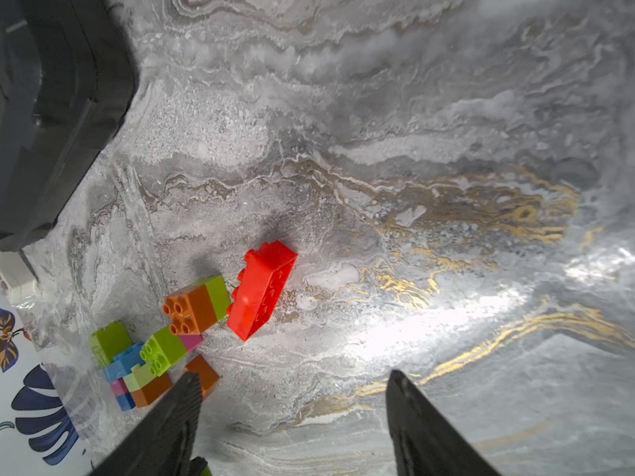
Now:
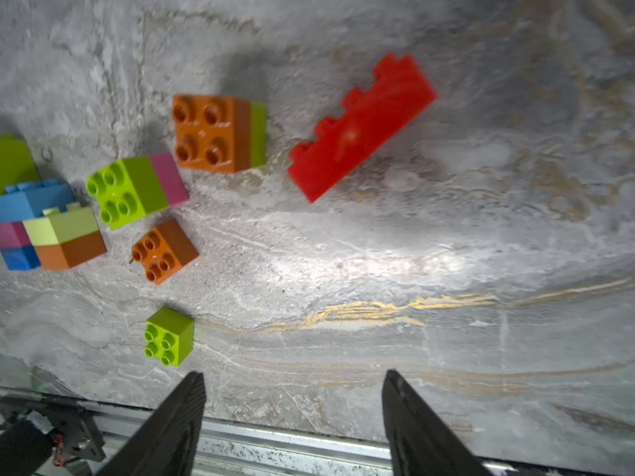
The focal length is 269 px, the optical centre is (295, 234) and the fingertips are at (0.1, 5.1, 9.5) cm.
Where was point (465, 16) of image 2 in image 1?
[293, 205]
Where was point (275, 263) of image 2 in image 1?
[262, 375]
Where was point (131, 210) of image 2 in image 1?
[162, 365]
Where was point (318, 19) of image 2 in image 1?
[228, 225]
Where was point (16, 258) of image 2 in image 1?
[123, 402]
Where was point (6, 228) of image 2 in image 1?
[116, 383]
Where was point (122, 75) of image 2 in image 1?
[155, 276]
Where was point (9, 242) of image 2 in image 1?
[119, 392]
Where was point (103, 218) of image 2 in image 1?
[151, 372]
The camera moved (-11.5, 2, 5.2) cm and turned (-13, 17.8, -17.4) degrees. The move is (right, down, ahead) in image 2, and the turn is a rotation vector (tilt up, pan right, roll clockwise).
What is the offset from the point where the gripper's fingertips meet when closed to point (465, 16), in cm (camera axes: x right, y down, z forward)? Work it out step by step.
In image 1: (293, 205)
Lens distortion: small
With the camera's turn undone = (293, 205) rotated by (13, -17.8, 17.4) degrees = (225, 125)
Disparity in x = 225 - 465 = -240 px
Pixels from centre = 225 - 295 = -70 px
Depth = (focal length * move right - pixels from centre * move ahead) / disparity = (269 * (-11.5) - (-70) * 5.2) / (-240) = (-3093.5 - (-364)) / (-240) = -2729.5 / (-240) = 11.4 cm
Right of the camera ~ 7.3 cm
Down from the camera ~ -8.7 cm
Offset = (right, down, depth) - fingertips = (7.3, -8.7, 11.4) - (0.1, 5.1, 9.5) = (7.2, -13.8, 1.9) cm
Is that point where the fingertips would close? no
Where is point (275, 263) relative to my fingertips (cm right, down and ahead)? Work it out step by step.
In image 1: (262, 375)
Lens distortion: small
With the camera's turn undone = (262, 375) rotated by (13, -17.8, 17.4) degrees = (144, 287)
Disparity in x = 144 - 275 = -131 px
Pixels from centre = 144 - 295 = -151 px
Depth = (focal length * move right - pixels from centre * move ahead) / disparity = (269 * (-11.5) - (-151) * 5.2) / (-131) = (-3093.5 - (-785.2)) / (-131) = -2308.3 / (-131) = 17.6 cm
Right of the camera = (x - centre x) * depth / focal length = (275 - 295) * 17.6 / 269 = -1.3 cm
Down from the camera = (y - centre y) * depth / focal length = (263 - 234) * 17.6 / 269 = 1.9 cm
Offset = (right, down, depth) - fingertips = (-1.3, 1.9, 17.6) - (0.1, 5.1, 9.5) = (-1.4, -3.2, 8.1) cm
Is that point where the fingertips would close? no
